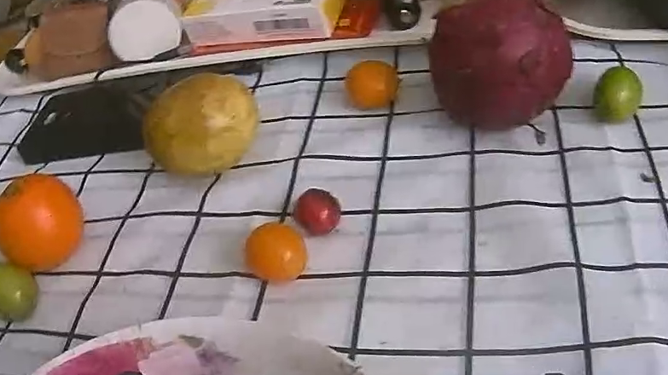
What width must the gripper clear to close on the yellow-brown oval fruit at (x=203, y=123)? [metres] ~0.061 metres.
Which is farther out, the yellow-brown oval fruit at (x=203, y=123) or the black grid? The yellow-brown oval fruit.
